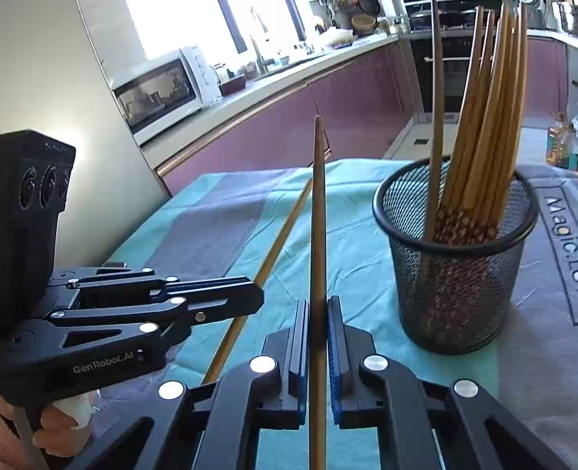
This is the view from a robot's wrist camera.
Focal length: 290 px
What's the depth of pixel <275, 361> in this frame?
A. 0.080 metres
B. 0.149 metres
A
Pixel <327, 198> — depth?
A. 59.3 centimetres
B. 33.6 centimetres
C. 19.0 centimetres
B
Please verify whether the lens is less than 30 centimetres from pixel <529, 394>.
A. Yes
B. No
A
